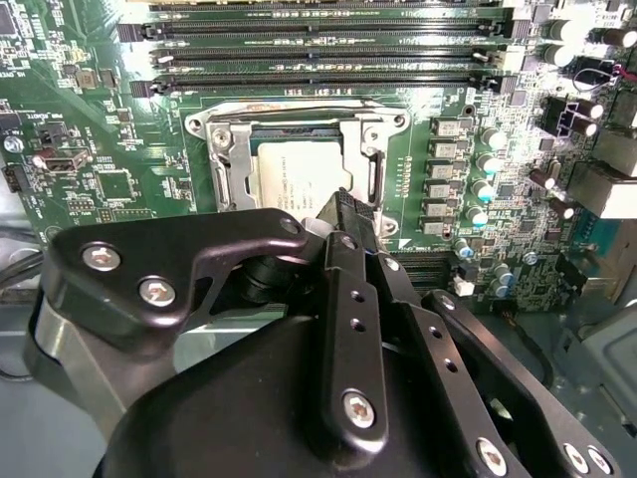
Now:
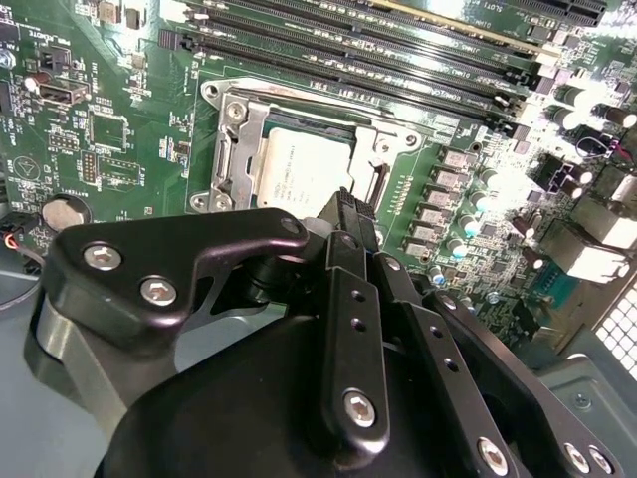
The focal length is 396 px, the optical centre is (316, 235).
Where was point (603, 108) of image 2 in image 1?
[598, 32]
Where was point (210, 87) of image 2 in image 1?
[193, 121]
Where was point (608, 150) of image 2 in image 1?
[612, 77]
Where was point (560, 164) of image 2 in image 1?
[564, 104]
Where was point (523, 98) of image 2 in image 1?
[503, 47]
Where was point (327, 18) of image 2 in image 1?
[282, 26]
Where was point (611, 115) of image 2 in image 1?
[608, 37]
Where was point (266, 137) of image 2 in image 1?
[255, 155]
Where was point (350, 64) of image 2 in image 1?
[318, 63]
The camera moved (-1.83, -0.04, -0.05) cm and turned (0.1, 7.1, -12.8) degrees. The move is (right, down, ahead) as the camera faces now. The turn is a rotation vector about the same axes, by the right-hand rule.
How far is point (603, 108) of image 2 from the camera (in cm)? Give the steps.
Same point in image 1: (598, 32)
Lens distortion: small
Without the rotation = (598, 32) rotated by (-0.1, -7.1, 12.8) degrees = (563, 106)
Disparity in x = 563 − 603 = -40 px
Pixels from centre = 563 − 316 = 247 px
Depth = (focal length × move right − pixels from centre × move ahead) / disparity = (396 × (-1.83) − 247 × (-0.05)) / (-40) = (-724.68 − (-12.35)) / (-40) = -712.33 / (-40) = 17.8 cm
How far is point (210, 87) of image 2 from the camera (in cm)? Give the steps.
Same point in image 1: (193, 121)
Lens distortion: small
Without the rotation = (193, 121) rotated by (-0.1, -7.1, 12.8) degrees = (167, 86)
Disparity in x = 167 − 210 = -43 px
Pixels from centre = 167 − 316 = -149 px
Depth = (focal length × move right − pixels from centre × move ahead) / disparity = (396 × (-1.83) − (-149) × (-0.05)) / (-43) = (-724.68 − 7.45) / (-43) = -732.13 / (-43) = 17.0 cm
